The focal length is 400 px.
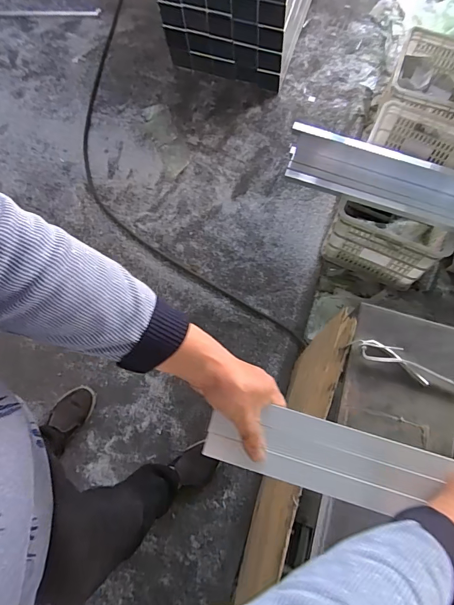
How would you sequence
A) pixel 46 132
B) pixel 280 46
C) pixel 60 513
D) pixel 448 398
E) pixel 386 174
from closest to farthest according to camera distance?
pixel 448 398 < pixel 60 513 < pixel 386 174 < pixel 280 46 < pixel 46 132

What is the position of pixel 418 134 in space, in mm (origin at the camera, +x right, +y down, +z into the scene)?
(731, -643, 1448)

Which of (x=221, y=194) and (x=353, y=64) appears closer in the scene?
(x=221, y=194)

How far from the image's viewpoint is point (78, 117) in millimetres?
1746

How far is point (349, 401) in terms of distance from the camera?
563 mm

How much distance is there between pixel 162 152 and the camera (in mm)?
1687

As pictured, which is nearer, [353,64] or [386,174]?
[386,174]

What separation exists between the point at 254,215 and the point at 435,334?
1.084m

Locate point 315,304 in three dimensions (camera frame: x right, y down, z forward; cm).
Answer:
(33.4, 0.2, 145.3)

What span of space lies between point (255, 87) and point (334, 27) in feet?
1.822

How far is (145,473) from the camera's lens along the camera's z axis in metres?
1.162

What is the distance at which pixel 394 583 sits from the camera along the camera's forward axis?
0.984 feet

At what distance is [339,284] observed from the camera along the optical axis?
1466 millimetres

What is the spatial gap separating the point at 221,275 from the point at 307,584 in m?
1.244

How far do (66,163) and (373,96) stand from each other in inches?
55.15

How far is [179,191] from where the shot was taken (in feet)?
5.329

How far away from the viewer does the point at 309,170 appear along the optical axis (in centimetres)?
125.3

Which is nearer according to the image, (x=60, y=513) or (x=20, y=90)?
(x=60, y=513)

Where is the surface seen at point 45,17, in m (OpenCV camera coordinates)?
(-0.880, -1.402, 1.930)

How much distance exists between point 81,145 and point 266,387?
63.65 inches

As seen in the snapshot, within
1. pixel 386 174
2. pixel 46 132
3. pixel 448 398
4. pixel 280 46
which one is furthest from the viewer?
pixel 46 132

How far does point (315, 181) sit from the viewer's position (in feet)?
4.097

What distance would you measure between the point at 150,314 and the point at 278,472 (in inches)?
9.32
